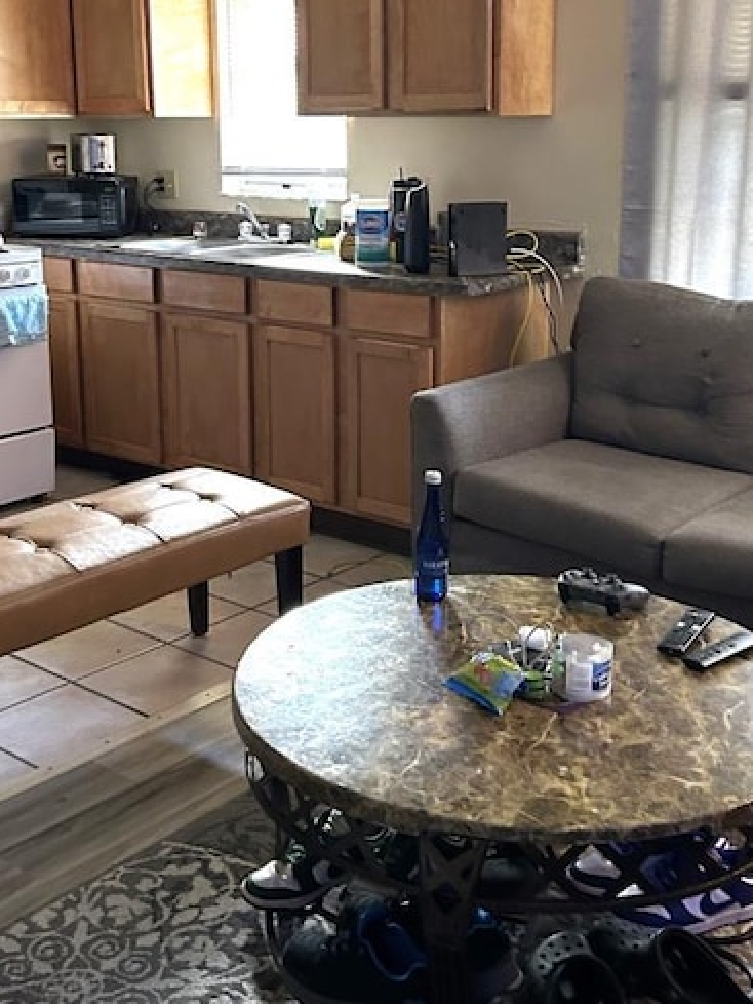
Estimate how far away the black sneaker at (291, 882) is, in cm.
211.9
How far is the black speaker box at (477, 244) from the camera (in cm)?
399.6
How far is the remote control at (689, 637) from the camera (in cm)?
231.7
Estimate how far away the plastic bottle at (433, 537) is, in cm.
247.7
